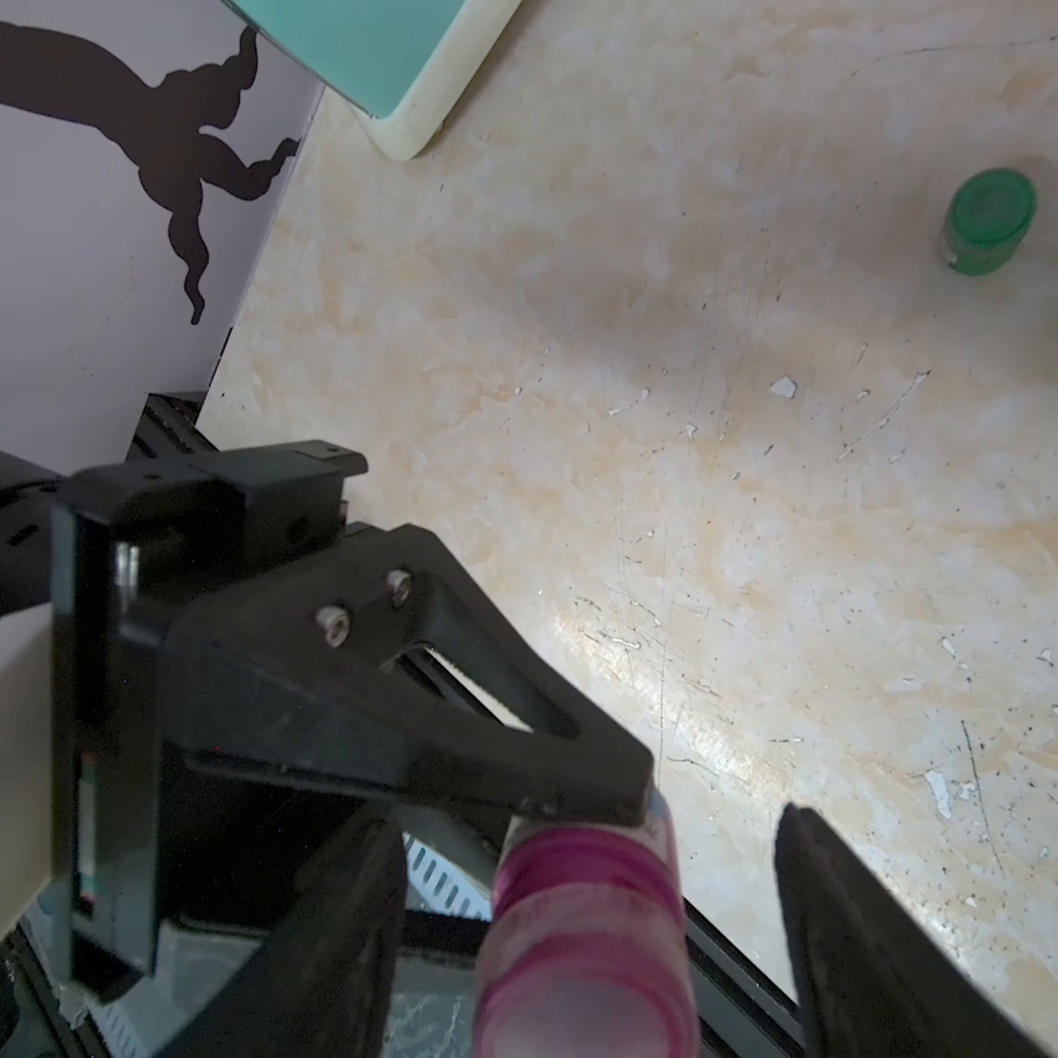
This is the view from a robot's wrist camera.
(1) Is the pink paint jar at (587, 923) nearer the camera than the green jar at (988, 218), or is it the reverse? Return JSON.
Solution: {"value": "pink paint jar"}
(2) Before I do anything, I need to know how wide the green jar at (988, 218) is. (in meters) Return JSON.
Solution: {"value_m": 0.033}
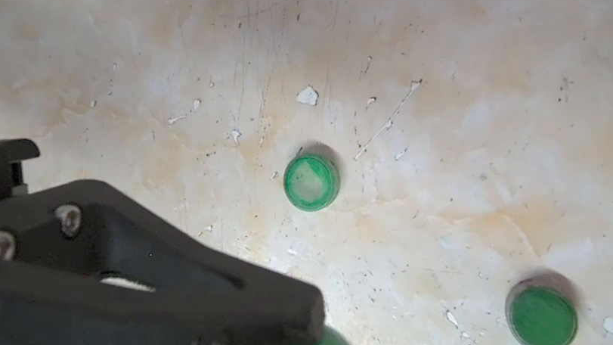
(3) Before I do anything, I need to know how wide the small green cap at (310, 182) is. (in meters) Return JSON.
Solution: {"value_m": 0.033}
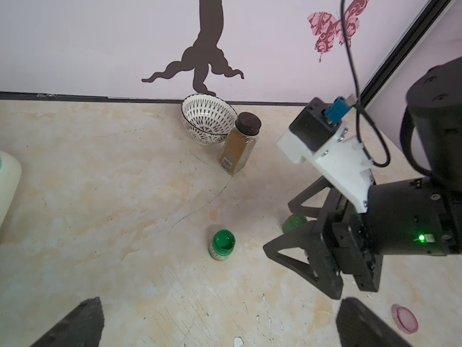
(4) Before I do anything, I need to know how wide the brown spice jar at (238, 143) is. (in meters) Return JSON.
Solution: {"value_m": 0.047}
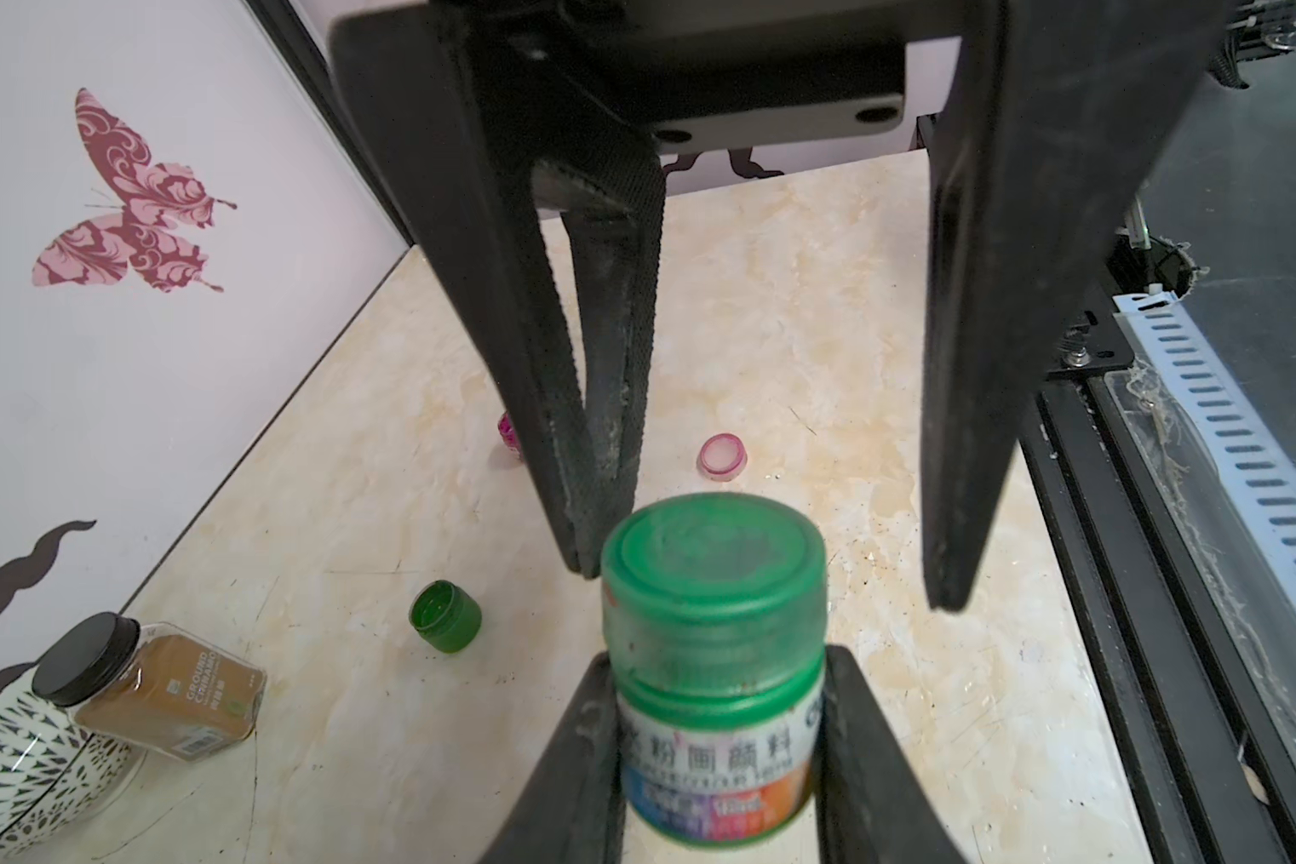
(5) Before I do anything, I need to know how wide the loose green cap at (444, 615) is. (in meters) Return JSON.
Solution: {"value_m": 0.044}
